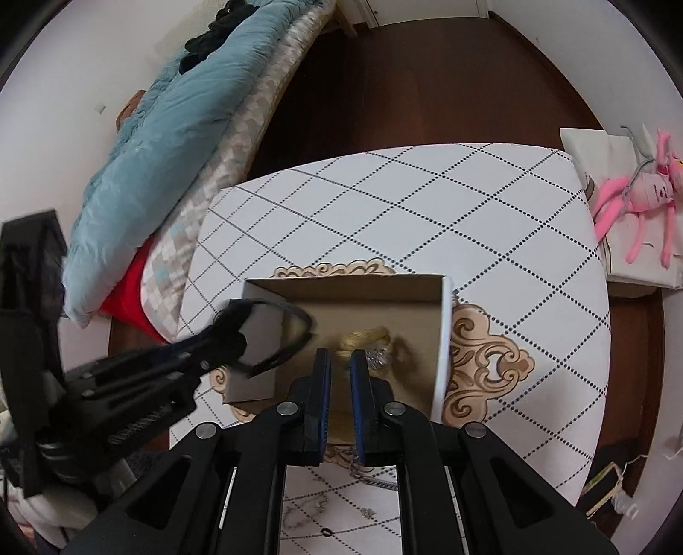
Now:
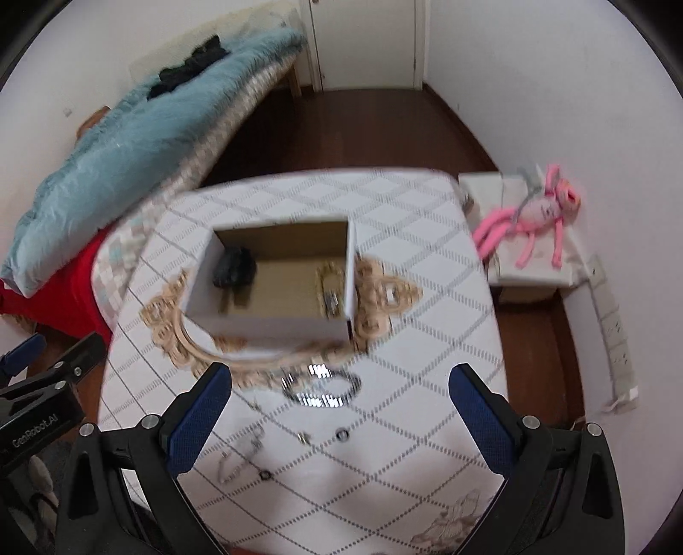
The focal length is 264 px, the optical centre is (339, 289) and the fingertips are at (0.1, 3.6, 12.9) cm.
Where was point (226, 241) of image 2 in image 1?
[273, 287]
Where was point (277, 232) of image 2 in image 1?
[343, 281]
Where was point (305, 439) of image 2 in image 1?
[369, 514]
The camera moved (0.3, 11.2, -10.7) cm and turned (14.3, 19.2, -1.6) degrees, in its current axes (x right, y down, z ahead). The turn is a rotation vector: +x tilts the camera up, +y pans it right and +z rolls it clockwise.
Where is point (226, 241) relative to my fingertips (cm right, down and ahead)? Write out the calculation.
In image 1: (273, 287)
Lens distortion: small
Without the rotation = (273, 287) rotated by (-14.3, -19.2, 1.6) degrees = (160, 356)
Shift in y = 356 − 241 = 115 px
Pixels from centre = 356 − 289 = 67 px
Depth = (focal length × move down − pixels from centre × move ahead) / shift = (264 × 11.2 − 67 × (-10.7)) / 115 = (2956.8 − (-716.9)) / 115 = 3673.7 / 115 = 31.9 cm
Right of the camera ≈ -14.8 cm
Down from the camera ≈ -6.4 cm
From the fingertips = (right, down, depth) − fingertips = (-14.8, -6.4, 31.9) − (0.1, 3.6, 12.9) = (-14.9, -10.0, 19.0) cm
Would the fingertips close on that exact spot? no
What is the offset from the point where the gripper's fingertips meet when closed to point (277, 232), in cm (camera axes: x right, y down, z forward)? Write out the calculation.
In image 1: (343, 281)
Lens distortion: small
Without the rotation = (343, 281) rotated by (-14.3, -19.2, 1.6) degrees = (249, 349)
Shift in y = 349 − 232 = 117 px
Pixels from centre = 349 − 289 = 60 px
Depth = (focal length × move down − pixels from centre × move ahead) / shift = (264 × 11.2 − 60 × (-10.7)) / 117 = (2956.8 − (-642)) / 117 = 3598.8 / 117 = 30.8 cm
Right of the camera ≈ -7.5 cm
Down from the camera ≈ -7.0 cm
From the fingertips = (right, down, depth) − fingertips = (-7.5, -7.0, 30.8) − (0.1, 3.6, 12.9) = (-7.6, -10.6, 17.9) cm
Would the fingertips close on that exact spot? no
